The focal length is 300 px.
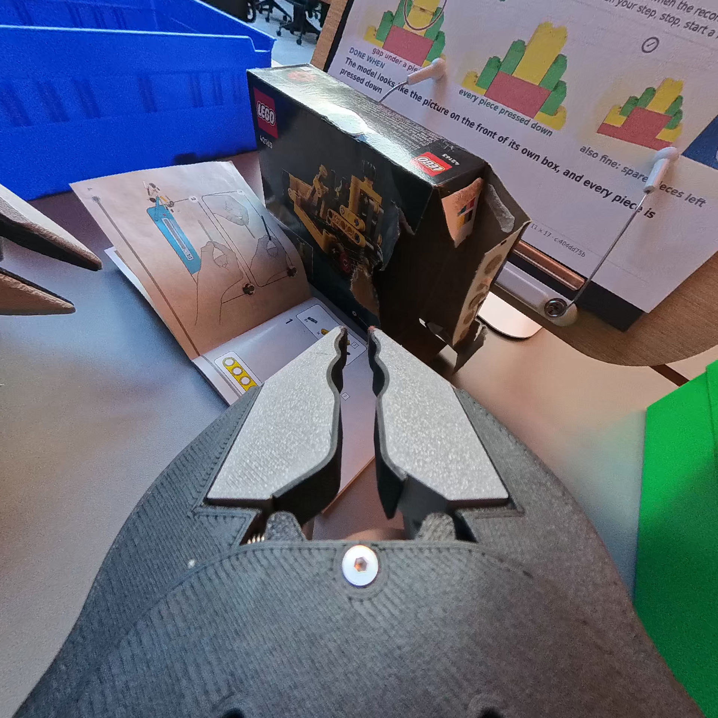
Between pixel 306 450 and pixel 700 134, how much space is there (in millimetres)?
245

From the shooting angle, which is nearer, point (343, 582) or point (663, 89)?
point (343, 582)

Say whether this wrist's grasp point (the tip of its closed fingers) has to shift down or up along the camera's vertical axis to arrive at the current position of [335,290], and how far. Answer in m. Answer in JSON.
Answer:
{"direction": "up", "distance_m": 0.039}

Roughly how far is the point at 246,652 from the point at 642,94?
0.27 m

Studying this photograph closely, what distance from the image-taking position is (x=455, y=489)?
66mm

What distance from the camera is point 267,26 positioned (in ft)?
12.75

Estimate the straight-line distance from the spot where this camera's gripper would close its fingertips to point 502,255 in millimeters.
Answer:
75

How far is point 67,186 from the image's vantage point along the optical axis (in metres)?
0.26

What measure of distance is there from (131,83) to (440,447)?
14.18 inches

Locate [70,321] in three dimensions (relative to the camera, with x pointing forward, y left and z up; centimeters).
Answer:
(19.0, 18.2, 2.4)

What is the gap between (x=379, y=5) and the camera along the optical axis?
0.21m

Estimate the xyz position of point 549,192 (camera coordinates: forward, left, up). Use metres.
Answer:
(0.187, -0.118, 0.103)

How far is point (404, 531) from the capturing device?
0.16 m

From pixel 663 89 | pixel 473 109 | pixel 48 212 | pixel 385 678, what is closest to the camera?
pixel 385 678

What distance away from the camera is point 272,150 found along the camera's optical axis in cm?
19.3

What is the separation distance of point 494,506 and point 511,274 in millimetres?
165

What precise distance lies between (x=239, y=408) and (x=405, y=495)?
0.169 feet

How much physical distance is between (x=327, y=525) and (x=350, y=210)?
0.17 metres

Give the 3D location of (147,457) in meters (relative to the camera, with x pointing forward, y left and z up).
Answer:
(0.155, 0.109, -0.051)

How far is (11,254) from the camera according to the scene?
0.21m

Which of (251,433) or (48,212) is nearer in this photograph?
(251,433)

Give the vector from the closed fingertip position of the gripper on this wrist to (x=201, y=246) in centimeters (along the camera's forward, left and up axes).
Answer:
(3.7, 9.9, 5.7)

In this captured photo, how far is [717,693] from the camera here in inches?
4.31

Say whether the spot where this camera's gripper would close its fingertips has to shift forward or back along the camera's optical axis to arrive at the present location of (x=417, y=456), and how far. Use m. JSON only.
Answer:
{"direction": "back", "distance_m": 0.079}

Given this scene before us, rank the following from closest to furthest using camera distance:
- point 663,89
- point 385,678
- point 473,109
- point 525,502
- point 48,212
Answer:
point 385,678 → point 525,502 → point 663,89 → point 473,109 → point 48,212

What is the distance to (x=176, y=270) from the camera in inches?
7.04

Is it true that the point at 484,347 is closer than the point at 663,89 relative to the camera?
No
